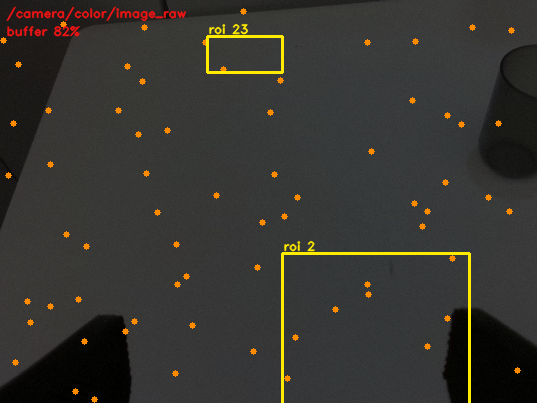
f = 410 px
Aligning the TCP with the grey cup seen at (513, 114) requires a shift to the right.
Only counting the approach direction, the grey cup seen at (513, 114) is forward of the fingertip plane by 274 mm.
